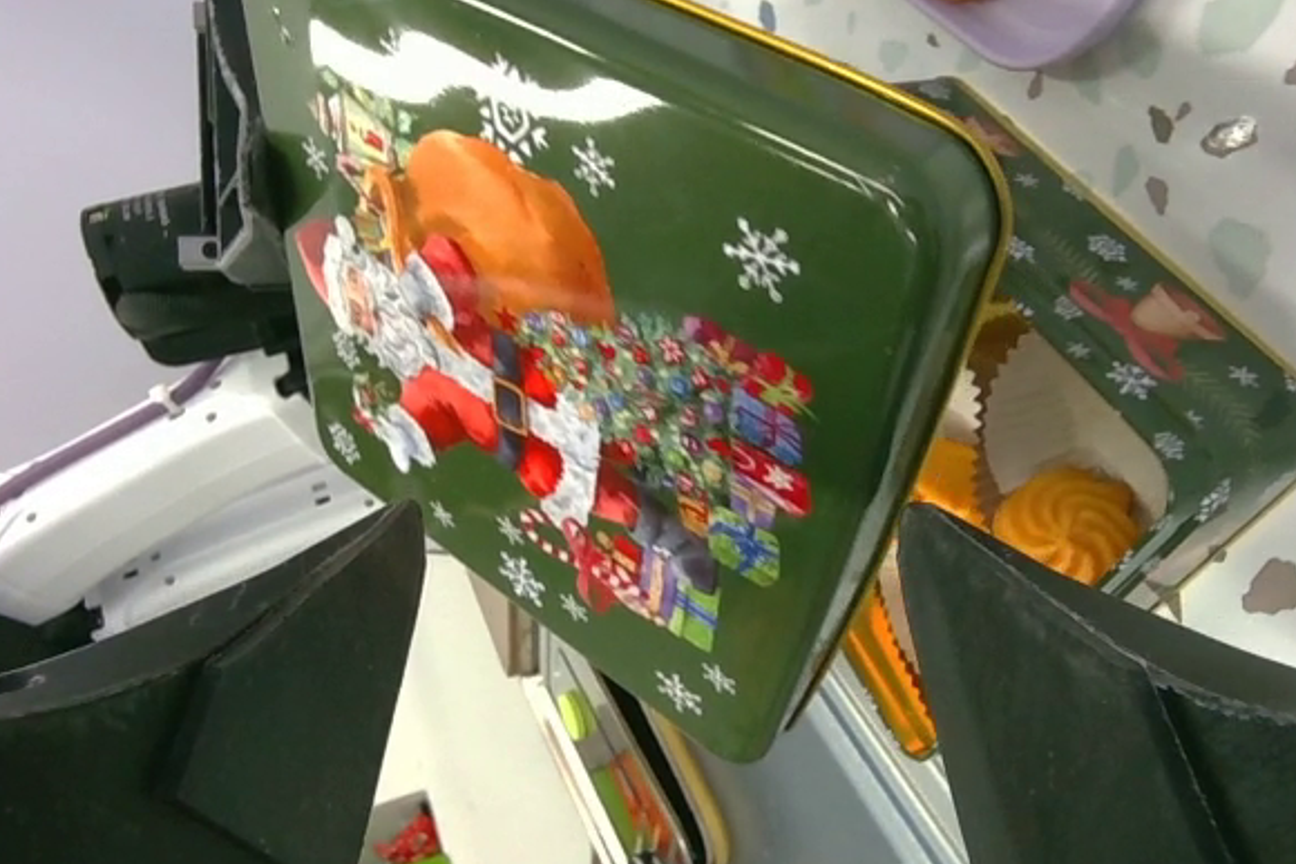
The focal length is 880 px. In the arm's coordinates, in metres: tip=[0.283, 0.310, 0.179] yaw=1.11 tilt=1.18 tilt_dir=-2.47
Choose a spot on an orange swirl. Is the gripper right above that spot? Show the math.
Orange swirl: pixel (1069, 519)
Spot straight below the gripper: (1135, 400)
Error right in the picture: about -0.030 m
Error up in the picture: about -0.056 m
Picture right, in the arm's axes = (cos(yaw), sin(yaw)) = (cos(1.11), sin(1.11)) = (0.445, 0.896)
Picture up, in the arm's axes = (-sin(yaw), cos(yaw)) = (-0.896, 0.445)
Move = error right * picture right + error up * picture up = -0.030 * (0.445, 0.896) + (-0.056) * (-0.896, 0.445) = (0.037, -0.052) m
New position = tip + move = (0.283, 0.310) + (0.037, -0.052) = (0.320, 0.258) m
Length of the move = sqrt(0.037^2 + (-0.052)^2) = 0.064 m
Lined up (within 0.02 m)? 0.064 >= 0.02, so no
